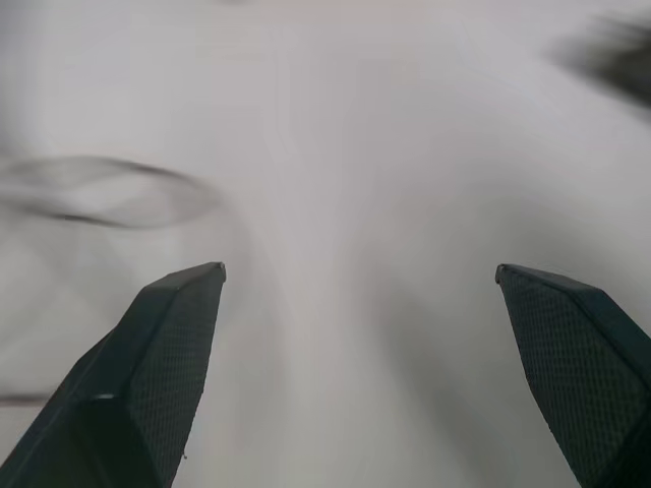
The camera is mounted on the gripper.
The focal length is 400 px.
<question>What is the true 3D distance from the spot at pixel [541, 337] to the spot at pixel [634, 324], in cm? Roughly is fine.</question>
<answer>about 2 centimeters</answer>
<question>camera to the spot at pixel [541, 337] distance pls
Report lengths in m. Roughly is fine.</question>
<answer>about 0.08 meters</answer>
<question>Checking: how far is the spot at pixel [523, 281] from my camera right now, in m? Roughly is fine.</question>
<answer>about 0.09 meters</answer>
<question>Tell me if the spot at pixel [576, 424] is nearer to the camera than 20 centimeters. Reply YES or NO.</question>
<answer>YES</answer>
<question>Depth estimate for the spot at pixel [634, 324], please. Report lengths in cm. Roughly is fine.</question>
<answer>about 7 centimeters</answer>
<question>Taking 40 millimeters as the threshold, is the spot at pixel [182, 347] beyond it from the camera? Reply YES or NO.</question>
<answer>YES</answer>
